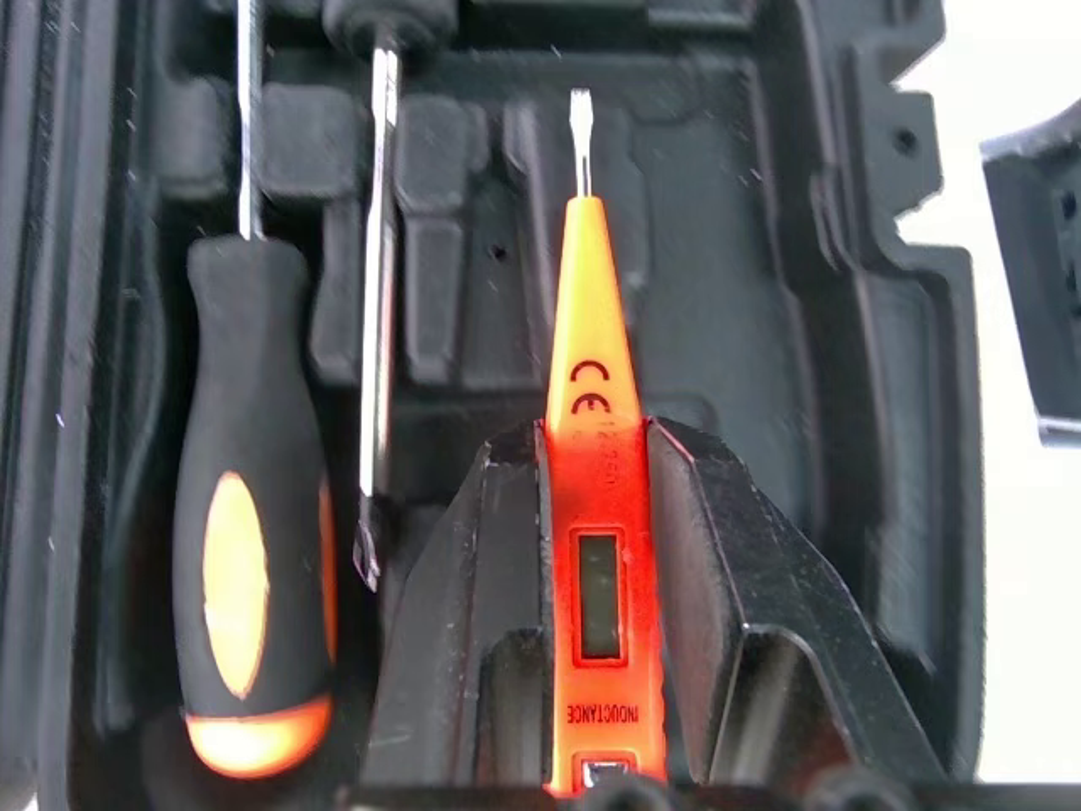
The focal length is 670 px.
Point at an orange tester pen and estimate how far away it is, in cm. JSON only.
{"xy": [586, 492], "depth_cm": 9.3}
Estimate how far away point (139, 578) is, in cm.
10.2
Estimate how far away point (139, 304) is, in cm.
10.6
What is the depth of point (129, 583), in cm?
10.1
